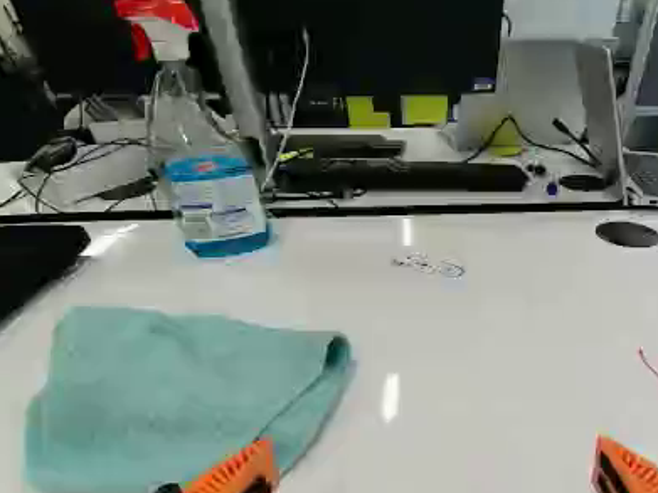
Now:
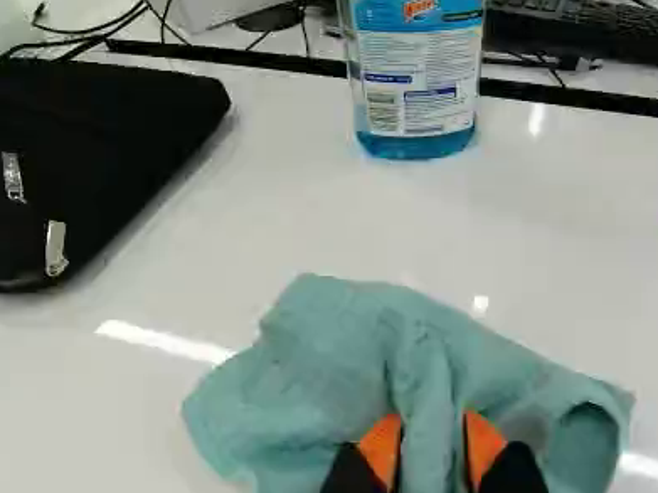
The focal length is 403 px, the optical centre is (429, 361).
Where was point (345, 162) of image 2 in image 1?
[180, 263]
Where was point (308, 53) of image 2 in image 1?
[155, 208]
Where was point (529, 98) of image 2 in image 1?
[314, 215]
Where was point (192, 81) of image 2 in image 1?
[59, 226]
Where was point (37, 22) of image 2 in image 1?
out of view
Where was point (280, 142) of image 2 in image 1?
[129, 258]
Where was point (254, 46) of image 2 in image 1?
[112, 208]
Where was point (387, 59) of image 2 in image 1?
[194, 196]
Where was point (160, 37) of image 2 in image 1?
[35, 210]
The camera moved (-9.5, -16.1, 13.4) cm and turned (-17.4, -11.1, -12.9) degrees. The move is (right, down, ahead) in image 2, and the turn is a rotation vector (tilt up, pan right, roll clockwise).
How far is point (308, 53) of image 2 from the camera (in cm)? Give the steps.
In image 1: (155, 208)
Lens distortion: small
With the camera's turn undone = (155, 208) rotated by (17.4, 11.1, 12.9) degrees = (273, 13)
Shift in y = 13 - 53 = -40 px
Pixels from centre = 13 - 361 = -348 px
Depth = (focal length × move down - pixels from centre × move ahead) / shift = (403 × (-16.1) - (-348) × 13.4) / (-40) = (-6488.3 - (-4663.2)) / (-40) = -1825.1 / (-40) = 45.6 cm
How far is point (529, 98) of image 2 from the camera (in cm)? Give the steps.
In image 1: (314, 215)
Lens distortion: small
With the camera's turn undone = (314, 215) rotated by (17.4, 11.1, 12.9) degrees = (437, 44)
Shift in x = 437 - 529 = -92 px
Pixels from centre = 437 - 429 = 8 px
Depth = (focal length × move right - pixels from centre × move ahead) / shift = (403 × (-9.5) - 8 × 13.4) / (-92) = (-3828.5 - 107.2) / (-92) = -3935.7 / (-92) = 42.8 cm
